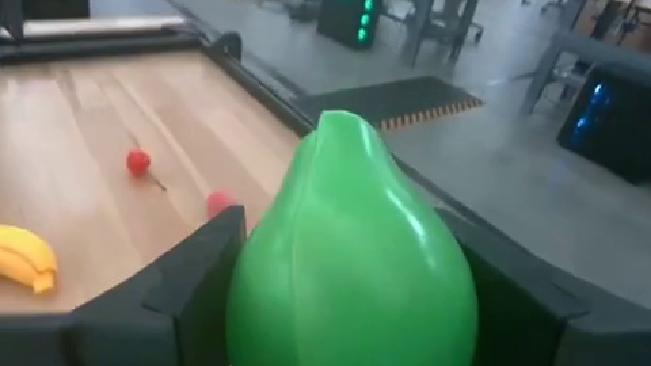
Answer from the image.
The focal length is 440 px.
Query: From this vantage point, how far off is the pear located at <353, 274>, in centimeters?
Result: 7.2 centimeters or so.
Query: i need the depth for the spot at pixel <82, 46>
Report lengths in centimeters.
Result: 64.6 centimeters, roughly.
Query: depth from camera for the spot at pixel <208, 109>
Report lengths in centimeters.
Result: 58.8 centimeters from the camera.
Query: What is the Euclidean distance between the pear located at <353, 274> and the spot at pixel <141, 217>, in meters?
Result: Close to 0.368 meters.
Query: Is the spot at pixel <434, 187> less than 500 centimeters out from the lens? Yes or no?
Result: yes
